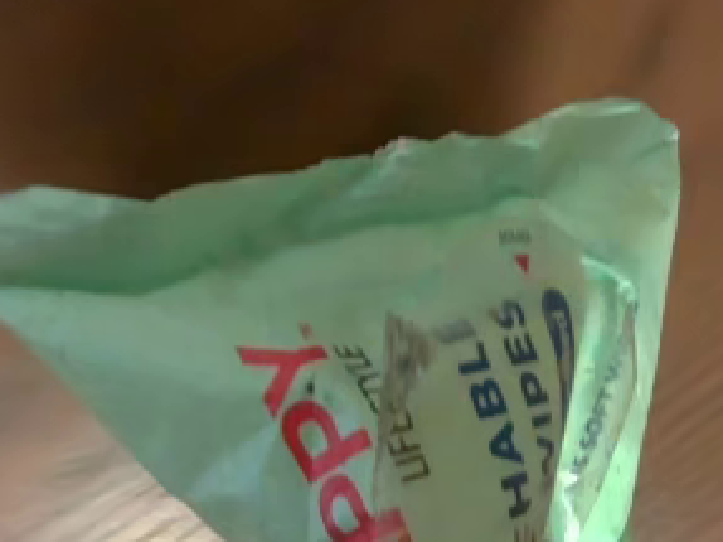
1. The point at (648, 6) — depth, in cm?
14.7
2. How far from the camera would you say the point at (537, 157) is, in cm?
11.6
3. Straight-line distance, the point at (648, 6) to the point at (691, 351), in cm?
6.8
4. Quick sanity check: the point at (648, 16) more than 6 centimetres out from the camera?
yes
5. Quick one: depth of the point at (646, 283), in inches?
4.6
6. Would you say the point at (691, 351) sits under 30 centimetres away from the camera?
yes
